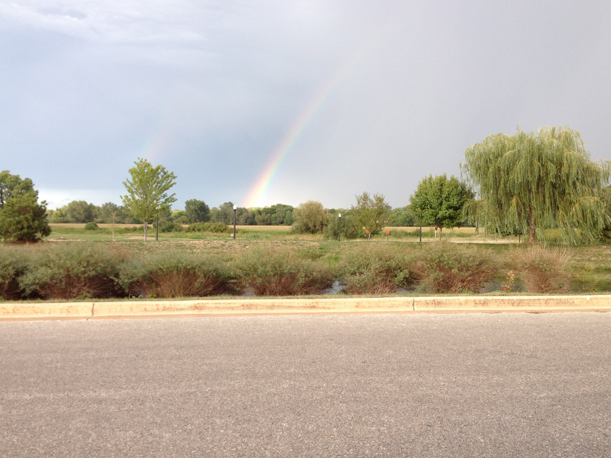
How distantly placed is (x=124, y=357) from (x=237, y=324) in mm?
1766

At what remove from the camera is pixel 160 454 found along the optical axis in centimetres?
281

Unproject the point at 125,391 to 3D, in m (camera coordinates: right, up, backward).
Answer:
(-1.58, -1.43, -3.83)

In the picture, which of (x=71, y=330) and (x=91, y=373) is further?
(x=71, y=330)

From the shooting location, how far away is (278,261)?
30.7 feet

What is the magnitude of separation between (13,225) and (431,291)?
27.2 metres

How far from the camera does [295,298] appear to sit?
7498 mm

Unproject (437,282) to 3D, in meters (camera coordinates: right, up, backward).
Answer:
(2.95, -1.19, -9.82)

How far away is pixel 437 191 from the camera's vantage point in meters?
39.5

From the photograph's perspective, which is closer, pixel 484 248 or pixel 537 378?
pixel 537 378

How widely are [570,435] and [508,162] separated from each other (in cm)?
2543

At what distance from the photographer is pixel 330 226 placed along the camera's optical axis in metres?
49.8

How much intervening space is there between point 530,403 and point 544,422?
35 cm

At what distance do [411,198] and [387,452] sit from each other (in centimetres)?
4127

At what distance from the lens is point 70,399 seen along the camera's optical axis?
3650mm

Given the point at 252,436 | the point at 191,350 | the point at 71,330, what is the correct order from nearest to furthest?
the point at 252,436 < the point at 191,350 < the point at 71,330

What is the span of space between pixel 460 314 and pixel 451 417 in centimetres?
383

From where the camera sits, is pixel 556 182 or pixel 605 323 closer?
pixel 605 323

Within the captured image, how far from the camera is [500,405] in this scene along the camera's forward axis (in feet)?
11.7

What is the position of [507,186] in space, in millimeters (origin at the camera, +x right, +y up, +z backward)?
(11851, 2463, -25923)

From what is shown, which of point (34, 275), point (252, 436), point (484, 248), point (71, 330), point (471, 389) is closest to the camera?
point (252, 436)

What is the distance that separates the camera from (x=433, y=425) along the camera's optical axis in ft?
10.6

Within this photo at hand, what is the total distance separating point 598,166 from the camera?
26.1 metres
